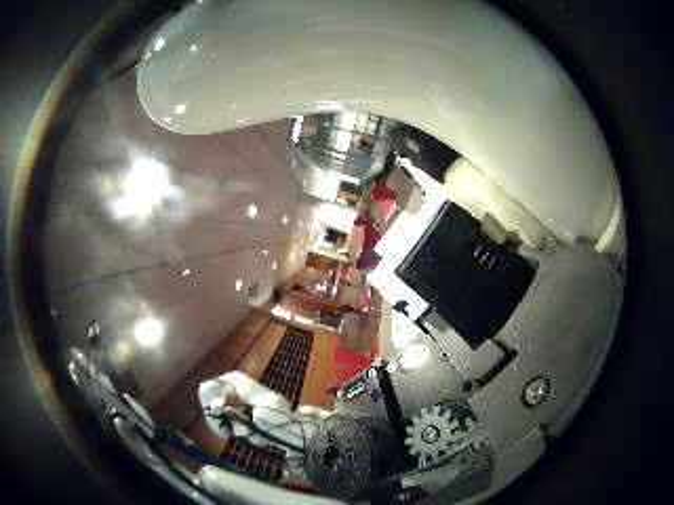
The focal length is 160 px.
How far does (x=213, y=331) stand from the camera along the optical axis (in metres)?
2.880

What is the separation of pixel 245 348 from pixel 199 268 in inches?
88.67

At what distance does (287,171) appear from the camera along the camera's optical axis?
4079 millimetres

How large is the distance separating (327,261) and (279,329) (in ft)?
10.981

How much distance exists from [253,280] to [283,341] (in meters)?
1.874

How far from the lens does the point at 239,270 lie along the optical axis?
3.455 metres

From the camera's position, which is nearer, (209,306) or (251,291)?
(209,306)

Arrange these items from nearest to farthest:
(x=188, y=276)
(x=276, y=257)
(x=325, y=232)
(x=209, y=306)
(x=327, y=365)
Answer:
(x=188, y=276), (x=209, y=306), (x=327, y=365), (x=276, y=257), (x=325, y=232)

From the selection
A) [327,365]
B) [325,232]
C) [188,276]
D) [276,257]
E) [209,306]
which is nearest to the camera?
[188,276]

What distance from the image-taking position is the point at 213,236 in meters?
2.478

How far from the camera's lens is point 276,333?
4.101m

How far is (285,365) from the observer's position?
3.123 meters

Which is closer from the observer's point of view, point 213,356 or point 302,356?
point 213,356

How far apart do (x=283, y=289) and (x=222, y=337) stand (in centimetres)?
325.3

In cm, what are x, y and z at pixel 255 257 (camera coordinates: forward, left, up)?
(401.7, 208.3, -24.2)

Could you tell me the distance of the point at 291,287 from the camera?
6712 millimetres

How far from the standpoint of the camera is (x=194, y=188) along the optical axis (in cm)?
179.3

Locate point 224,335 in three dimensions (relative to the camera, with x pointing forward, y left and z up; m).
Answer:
(3.306, 2.842, -2.256)

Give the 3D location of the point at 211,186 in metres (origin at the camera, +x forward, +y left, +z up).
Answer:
(2.087, 1.980, 1.014)

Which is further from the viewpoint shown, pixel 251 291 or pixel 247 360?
pixel 251 291

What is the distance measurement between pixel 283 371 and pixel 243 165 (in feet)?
14.410

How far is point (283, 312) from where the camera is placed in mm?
5586

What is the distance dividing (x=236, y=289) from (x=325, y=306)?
3211mm
